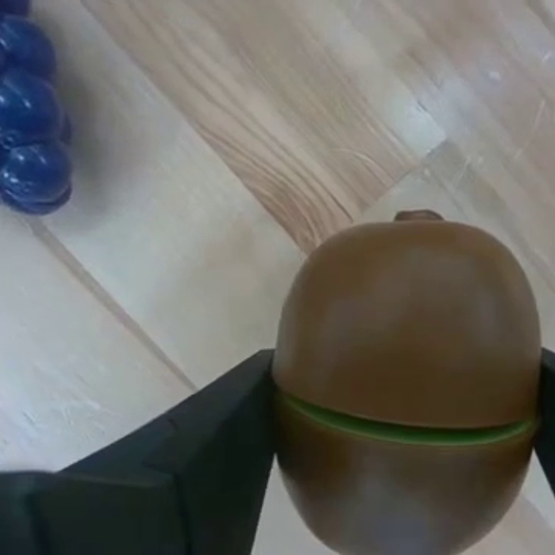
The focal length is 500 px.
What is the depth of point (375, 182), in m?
0.122
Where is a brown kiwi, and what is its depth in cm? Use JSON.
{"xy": [407, 392], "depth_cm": 7.9}
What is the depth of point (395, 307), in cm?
7.8
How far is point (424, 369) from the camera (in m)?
0.079
